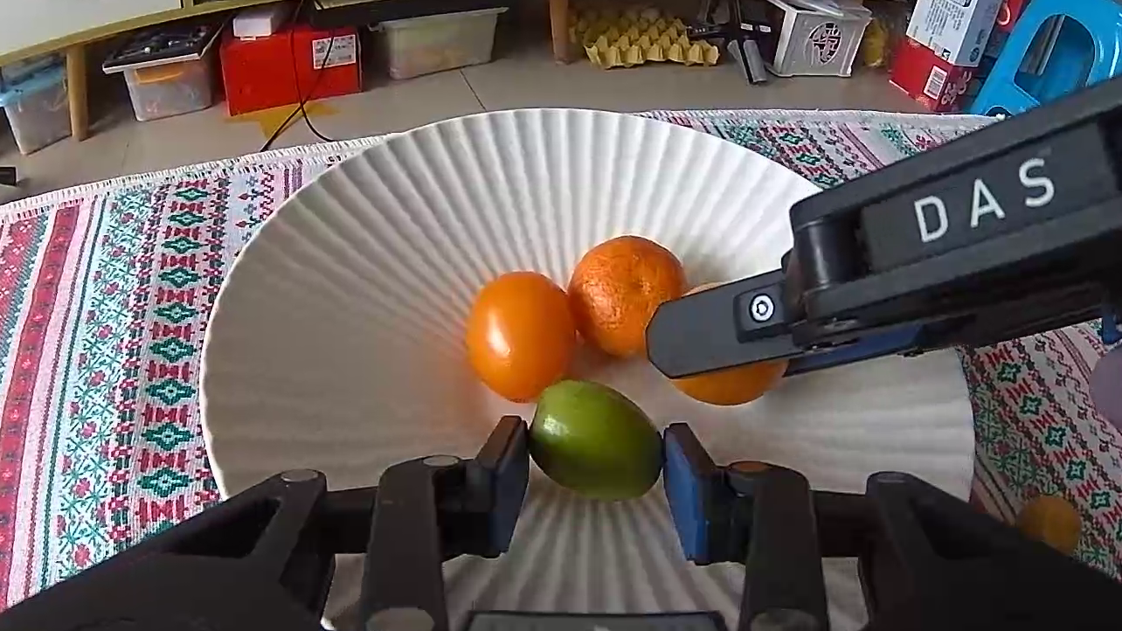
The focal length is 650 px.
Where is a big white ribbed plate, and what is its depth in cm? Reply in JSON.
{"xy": [334, 367], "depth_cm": 16.1}
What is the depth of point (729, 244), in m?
0.223
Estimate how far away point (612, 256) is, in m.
0.190
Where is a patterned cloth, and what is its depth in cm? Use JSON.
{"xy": [62, 312], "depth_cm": 18.6}
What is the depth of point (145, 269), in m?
0.202
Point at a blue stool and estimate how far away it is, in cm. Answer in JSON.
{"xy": [1105, 39], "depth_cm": 95.7}
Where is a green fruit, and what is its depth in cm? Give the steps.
Pixel: (592, 438)
Edge pixels: (580, 493), (614, 391)
Apparent size = √((614 − 580)² + (493 − 391)²) = 108 px
True size ≈ 2.5 cm
Distance from the camera = focal length × true size ÷ apparent size = 650 × 2.5 ÷ 108 = 15.0 cm
